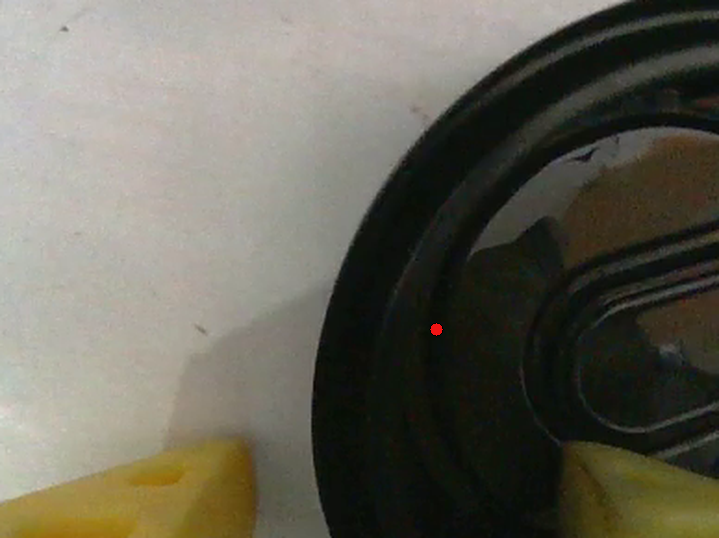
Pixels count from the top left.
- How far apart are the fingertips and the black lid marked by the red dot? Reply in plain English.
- Measured at the fingertips, my distance to the black lid marked by the red dot is 20 mm.
